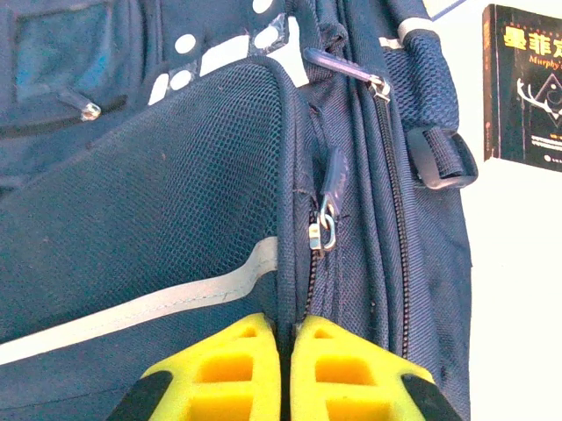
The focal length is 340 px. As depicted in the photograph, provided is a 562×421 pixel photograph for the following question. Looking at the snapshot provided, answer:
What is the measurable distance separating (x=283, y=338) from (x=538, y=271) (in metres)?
0.35

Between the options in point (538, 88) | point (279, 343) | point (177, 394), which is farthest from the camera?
point (538, 88)

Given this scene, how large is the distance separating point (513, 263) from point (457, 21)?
0.954 ft

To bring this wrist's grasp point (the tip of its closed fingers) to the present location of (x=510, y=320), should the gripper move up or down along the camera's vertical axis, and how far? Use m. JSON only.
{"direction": "down", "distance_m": 0.067}

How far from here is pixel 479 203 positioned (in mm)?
339

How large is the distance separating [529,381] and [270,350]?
336 millimetres

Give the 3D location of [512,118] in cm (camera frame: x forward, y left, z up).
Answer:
(36.7, -25.1, 9.9)

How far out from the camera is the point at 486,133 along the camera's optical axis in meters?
0.36

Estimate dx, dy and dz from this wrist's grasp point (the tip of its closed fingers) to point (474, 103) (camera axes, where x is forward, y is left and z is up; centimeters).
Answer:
(28.1, -21.3, 15.2)

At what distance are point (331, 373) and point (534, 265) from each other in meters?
0.35

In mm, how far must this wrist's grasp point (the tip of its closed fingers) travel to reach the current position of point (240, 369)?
24

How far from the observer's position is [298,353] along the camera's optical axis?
6.9cm

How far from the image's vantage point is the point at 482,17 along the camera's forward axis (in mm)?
416

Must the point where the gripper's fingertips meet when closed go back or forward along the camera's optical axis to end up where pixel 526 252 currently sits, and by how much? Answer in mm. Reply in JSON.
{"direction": "forward", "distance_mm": 237}

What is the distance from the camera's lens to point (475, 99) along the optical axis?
377 mm

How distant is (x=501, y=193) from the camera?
1.133 ft

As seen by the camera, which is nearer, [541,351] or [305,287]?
[305,287]

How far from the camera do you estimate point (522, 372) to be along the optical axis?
29.6cm

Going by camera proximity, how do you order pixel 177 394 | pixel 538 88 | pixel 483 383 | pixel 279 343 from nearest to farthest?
1. pixel 177 394
2. pixel 279 343
3. pixel 483 383
4. pixel 538 88

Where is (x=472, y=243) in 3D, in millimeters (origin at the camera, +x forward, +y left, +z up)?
(325, -184, -32)

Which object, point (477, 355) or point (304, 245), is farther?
point (477, 355)

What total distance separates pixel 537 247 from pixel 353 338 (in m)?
0.35

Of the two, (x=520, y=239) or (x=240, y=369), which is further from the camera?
(x=520, y=239)

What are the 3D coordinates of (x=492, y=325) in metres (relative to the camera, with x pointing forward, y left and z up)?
(0.305, -0.190, -0.104)

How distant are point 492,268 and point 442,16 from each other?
0.987ft

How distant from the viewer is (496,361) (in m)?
0.30

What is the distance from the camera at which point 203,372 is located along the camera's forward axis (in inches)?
2.55
